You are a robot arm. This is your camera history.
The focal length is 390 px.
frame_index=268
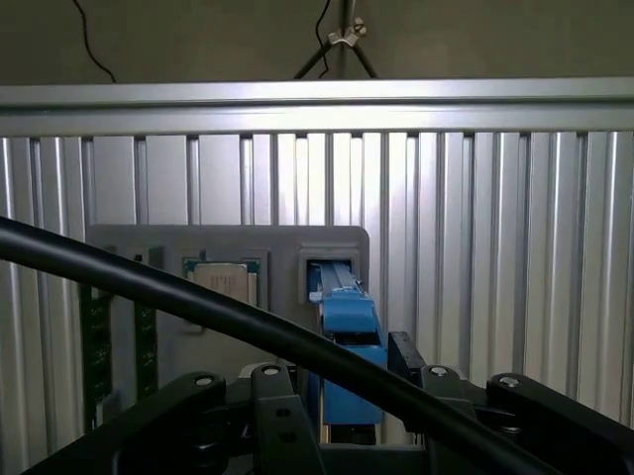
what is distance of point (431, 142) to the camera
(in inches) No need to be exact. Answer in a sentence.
From the viewpoint of this photo, point (431, 142) is 11 inches away.

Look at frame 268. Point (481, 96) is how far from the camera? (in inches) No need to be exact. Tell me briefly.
Point (481, 96) has a depth from the camera of 11 inches.

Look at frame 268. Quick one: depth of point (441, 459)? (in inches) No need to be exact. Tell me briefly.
Along the camera's viewing axis, point (441, 459) is 3 inches out.

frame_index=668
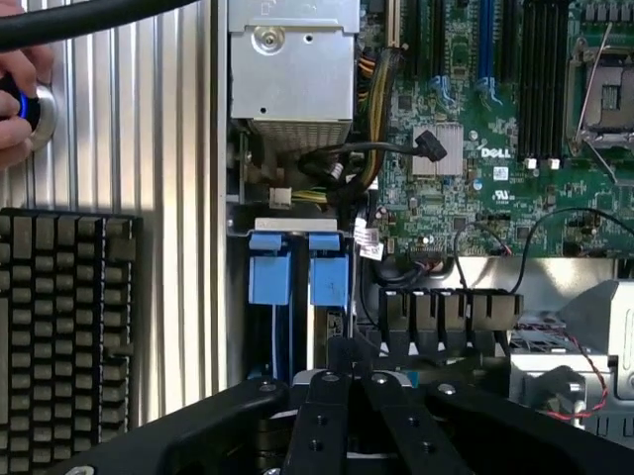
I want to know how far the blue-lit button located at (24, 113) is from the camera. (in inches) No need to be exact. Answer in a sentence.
The z-distance from the camera to the blue-lit button located at (24, 113) is 13 inches.

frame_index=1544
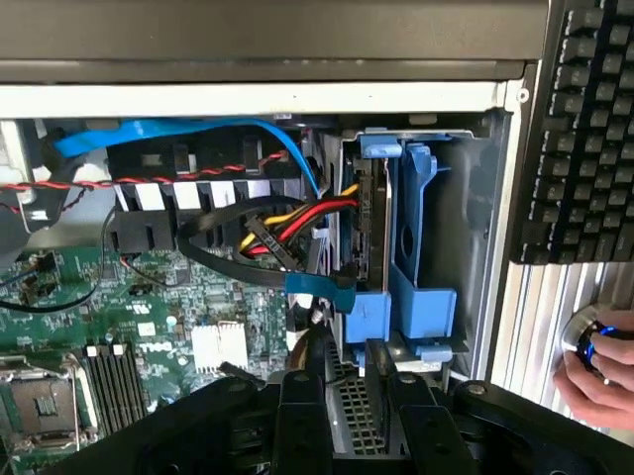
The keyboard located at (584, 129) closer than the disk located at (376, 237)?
nope

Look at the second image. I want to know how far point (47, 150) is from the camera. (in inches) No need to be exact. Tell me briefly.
Looking through the camera, point (47, 150) is about 14 inches away.

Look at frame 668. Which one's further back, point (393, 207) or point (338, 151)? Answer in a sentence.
Seen from the camera, of point (393, 207) and point (338, 151) the further one is point (393, 207).

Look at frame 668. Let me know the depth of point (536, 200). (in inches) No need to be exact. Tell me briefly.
Judging by eye, point (536, 200) is 14 inches from the camera.

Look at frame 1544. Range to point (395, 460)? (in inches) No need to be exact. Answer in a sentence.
The distance from the camera to point (395, 460) comes out to 3 inches.

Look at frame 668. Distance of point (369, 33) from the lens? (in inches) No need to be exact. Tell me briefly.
In camera coordinates, point (369, 33) has a depth of 13 inches.

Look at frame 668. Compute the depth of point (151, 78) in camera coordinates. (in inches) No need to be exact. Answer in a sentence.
From where the picture was taken, point (151, 78) is about 14 inches away.

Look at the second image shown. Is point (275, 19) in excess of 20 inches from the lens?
nope

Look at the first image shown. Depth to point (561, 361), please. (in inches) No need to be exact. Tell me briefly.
In camera coordinates, point (561, 361) has a depth of 11 inches.

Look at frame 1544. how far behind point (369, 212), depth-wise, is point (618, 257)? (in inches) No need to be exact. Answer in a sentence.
From the camera, point (618, 257) is more distant than point (369, 212) by 7 inches.

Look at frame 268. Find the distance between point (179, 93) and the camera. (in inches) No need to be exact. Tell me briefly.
The range from the camera to point (179, 93) is 11 inches.

